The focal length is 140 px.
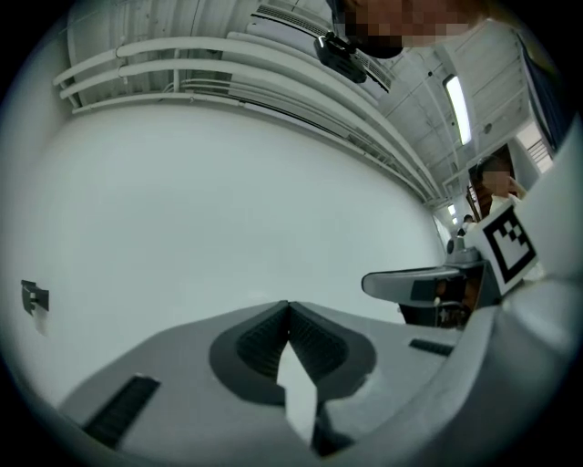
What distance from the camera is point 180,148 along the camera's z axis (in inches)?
21.64

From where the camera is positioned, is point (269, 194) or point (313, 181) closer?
point (269, 194)

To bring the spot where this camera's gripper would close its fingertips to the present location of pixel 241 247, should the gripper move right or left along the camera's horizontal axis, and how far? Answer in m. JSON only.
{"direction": "left", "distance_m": 0.209}

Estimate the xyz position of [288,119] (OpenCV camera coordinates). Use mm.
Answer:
(-34, -958, 948)

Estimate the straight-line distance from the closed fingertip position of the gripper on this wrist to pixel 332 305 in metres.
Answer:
0.601

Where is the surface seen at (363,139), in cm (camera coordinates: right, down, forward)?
(79.1, -105.2, 124.3)

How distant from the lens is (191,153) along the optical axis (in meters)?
0.567

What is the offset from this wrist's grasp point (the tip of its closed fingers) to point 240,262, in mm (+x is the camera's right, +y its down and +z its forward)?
(-209, 55, 395)

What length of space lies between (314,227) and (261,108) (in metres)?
1.029

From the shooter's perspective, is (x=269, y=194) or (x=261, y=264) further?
(x=269, y=194)

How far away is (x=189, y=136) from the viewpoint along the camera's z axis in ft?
1.948

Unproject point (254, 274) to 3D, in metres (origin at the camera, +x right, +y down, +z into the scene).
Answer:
(-0.146, 0.156, 0.511)

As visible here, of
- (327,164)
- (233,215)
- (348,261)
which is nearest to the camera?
(233,215)

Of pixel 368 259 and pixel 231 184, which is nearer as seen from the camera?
pixel 231 184

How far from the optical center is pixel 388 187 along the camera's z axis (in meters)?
1.457

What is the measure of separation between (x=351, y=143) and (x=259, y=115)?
37.51 inches

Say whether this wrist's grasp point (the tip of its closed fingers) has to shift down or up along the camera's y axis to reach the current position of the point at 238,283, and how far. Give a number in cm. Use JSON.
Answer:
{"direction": "down", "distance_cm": 13.0}

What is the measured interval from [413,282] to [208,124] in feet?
3.795

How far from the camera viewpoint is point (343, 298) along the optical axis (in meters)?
0.641

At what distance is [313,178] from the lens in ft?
2.843

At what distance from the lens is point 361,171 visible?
4.070ft

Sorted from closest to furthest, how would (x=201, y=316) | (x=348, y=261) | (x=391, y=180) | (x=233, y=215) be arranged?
(x=201, y=316) → (x=233, y=215) → (x=348, y=261) → (x=391, y=180)

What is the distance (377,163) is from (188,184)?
2023mm

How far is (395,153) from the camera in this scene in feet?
4.428

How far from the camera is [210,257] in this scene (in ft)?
1.527

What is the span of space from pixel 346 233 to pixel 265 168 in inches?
24.16

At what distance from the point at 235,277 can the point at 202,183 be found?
1.461 feet
